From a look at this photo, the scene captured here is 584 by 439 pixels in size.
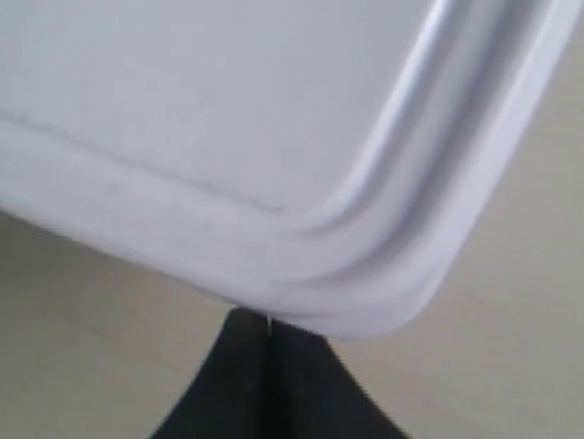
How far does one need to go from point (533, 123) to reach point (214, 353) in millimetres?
93

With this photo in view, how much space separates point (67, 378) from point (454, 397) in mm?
103

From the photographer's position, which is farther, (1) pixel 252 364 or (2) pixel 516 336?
(2) pixel 516 336

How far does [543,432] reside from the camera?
0.161m

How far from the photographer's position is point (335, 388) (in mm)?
92

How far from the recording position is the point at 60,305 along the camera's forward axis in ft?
0.637

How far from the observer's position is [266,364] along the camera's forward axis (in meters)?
0.100

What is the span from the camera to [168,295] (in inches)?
7.26

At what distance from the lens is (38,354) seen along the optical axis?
0.197 metres

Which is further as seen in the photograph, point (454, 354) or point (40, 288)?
point (40, 288)

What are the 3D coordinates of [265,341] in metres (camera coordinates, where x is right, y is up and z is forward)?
(-0.004, -0.018, 0.104)

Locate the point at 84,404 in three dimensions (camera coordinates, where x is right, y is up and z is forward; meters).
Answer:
(-0.057, -0.050, 0.194)

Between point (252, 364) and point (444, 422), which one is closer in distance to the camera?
point (252, 364)

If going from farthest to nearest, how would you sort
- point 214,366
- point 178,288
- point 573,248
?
1. point 178,288
2. point 573,248
3. point 214,366

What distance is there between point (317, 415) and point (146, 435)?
11.7 centimetres

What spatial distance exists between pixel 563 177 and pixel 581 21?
34 millimetres

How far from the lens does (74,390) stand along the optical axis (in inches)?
7.67

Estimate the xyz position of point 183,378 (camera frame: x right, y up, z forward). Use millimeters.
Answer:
(-29, -41, 185)

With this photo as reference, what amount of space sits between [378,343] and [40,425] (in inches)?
3.92

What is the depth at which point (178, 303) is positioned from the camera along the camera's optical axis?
184mm

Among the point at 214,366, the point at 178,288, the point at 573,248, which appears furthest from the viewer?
the point at 178,288

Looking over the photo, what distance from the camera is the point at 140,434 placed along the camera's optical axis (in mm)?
189
